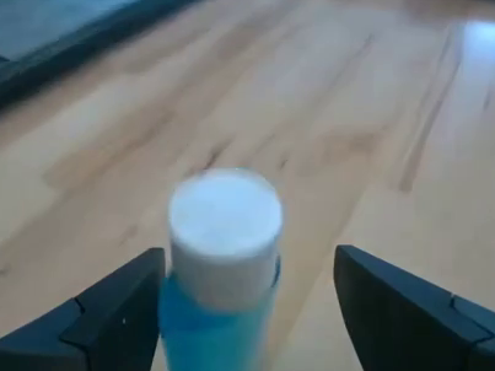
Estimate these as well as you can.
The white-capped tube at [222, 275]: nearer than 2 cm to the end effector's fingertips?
no

